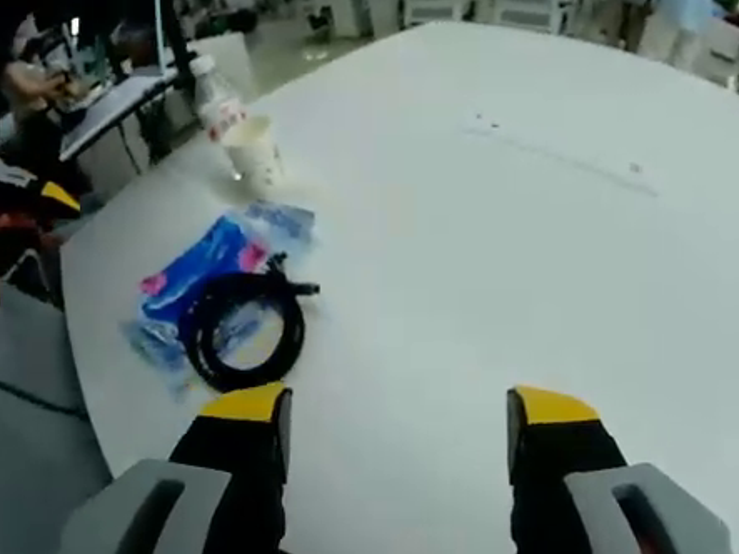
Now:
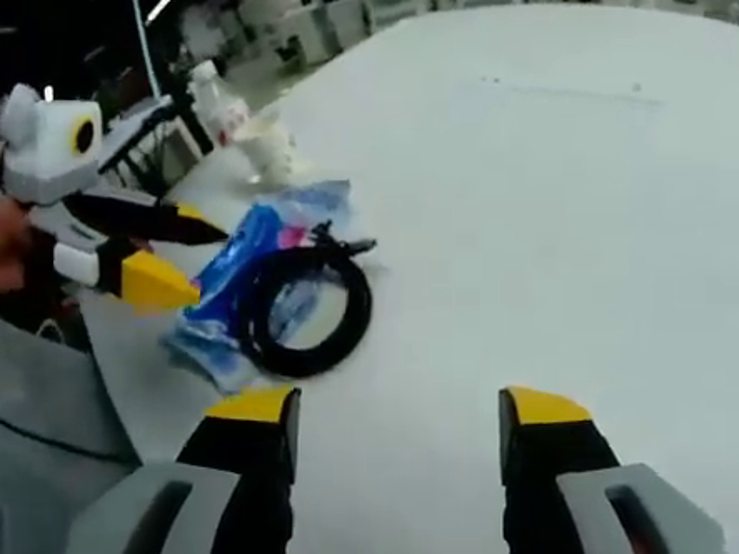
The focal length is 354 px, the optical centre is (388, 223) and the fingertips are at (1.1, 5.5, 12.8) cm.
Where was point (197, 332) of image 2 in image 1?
[152, 331]
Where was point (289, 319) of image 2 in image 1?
[232, 336]
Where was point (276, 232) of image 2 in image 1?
[238, 250]
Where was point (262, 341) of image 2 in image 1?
[206, 351]
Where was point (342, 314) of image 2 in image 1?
[277, 343]
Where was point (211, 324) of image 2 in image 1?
[165, 326]
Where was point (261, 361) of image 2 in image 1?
[201, 370]
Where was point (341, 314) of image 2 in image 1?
[275, 343]
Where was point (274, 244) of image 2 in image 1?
[235, 261]
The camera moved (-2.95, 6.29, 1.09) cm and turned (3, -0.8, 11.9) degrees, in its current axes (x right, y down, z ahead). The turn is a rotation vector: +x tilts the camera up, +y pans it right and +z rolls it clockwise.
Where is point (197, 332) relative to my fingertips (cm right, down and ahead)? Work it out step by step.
Match in image 1: (152, 331)
Lens distortion: too large to triangulate
Depth by eye ≈ 23.6 cm
Right of the camera ≈ -14.8 cm
Down from the camera ≈ 8.5 cm
From the fingertips = (right, down, depth) − fingertips = (-14.8, 8.5, 23.6) − (1.1, 5.5, 12.8) = (-15.9, 3.0, 10.8) cm
Would the fingertips close on that exact spot? no
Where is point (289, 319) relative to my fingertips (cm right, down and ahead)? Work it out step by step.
Match in image 1: (232, 336)
Lens distortion: too large to triangulate
Depth by eye ≈ 25.4 cm
Right of the camera ≈ -7.5 cm
Down from the camera ≈ 7.3 cm
From the fingertips = (right, down, depth) − fingertips = (-7.5, 7.3, 25.4) − (1.1, 5.5, 12.8) = (-8.6, 1.8, 12.6) cm
Would the fingertips close on that exact spot? no
